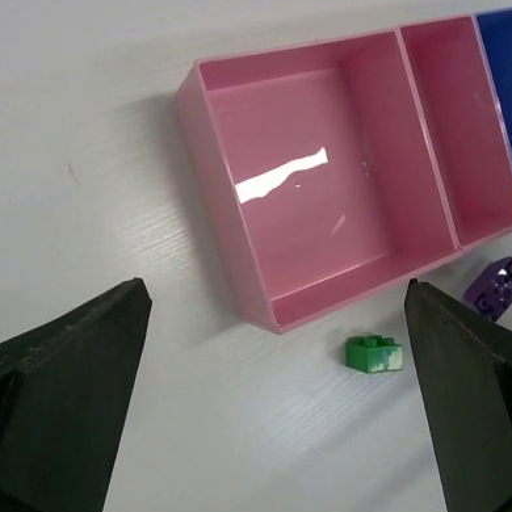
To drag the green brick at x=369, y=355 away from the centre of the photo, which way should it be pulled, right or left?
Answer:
right
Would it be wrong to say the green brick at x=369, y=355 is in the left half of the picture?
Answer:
yes
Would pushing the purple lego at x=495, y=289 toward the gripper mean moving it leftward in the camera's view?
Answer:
yes
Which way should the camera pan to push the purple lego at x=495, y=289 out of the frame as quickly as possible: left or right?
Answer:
left
